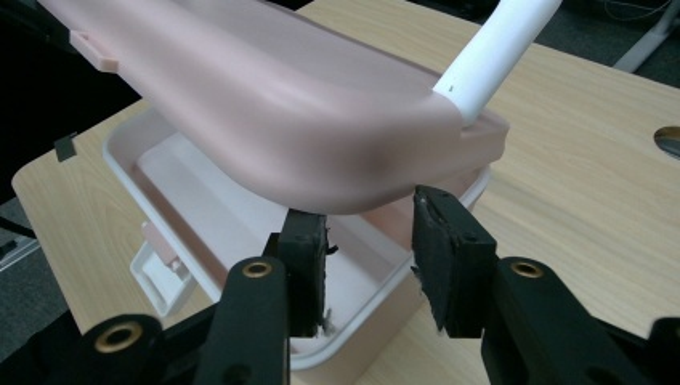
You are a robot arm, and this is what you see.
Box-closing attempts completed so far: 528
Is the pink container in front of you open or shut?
Open
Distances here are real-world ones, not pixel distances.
what is distance between point (627, 158) and point (281, 125)
About 38.8 centimeters
What is the distance between the camera and the lid at (289, 113)?
About 8.5 centimeters
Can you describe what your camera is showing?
My two dark gripper fingers are in front of an open pale pink plastic box with a raised lid and a white handle, on a light wooden table.
Point (32, 164) — depth?
About 42.5 centimeters
camera to point (627, 158) distance pls
About 33.6 centimeters
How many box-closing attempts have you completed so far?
528 attempts
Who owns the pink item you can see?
I can't tell from the photo who owns it.
